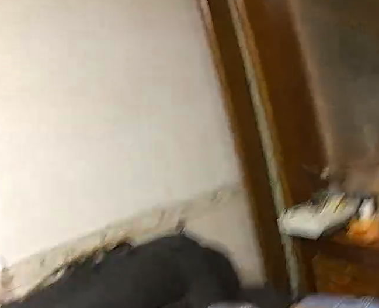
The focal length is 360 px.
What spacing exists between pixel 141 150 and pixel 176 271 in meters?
0.58

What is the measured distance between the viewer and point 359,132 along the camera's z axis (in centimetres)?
121.2

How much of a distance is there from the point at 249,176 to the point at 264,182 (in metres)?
0.08

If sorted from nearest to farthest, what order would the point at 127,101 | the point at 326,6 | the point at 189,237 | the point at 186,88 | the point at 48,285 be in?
the point at 326,6 < the point at 48,285 < the point at 189,237 < the point at 127,101 < the point at 186,88

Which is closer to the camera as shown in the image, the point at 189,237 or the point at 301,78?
the point at 301,78

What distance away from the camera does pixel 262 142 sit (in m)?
1.64

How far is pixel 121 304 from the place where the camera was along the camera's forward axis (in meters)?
1.28

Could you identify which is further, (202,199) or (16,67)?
(202,199)

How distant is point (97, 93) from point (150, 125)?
29.3cm

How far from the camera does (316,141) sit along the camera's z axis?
4.728 feet

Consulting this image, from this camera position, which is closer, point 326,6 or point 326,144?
point 326,6

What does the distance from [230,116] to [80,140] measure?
661 mm

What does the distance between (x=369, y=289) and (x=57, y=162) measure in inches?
51.71

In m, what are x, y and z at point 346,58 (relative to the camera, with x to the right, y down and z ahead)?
(0.534, -0.372, 1.173)

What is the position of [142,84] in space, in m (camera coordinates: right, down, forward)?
(-0.223, -0.340, 1.695)

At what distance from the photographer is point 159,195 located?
1.68 m

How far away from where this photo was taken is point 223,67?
1590 mm

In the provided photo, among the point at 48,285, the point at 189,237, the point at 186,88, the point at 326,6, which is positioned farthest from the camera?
the point at 186,88

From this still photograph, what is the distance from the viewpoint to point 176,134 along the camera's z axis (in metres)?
1.75

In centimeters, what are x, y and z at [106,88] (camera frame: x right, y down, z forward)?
(-37.7, -31.7, 161.1)

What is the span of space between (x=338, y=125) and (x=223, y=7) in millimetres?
778

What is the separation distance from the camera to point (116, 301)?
128.0 centimetres

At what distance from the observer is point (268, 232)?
5.321ft
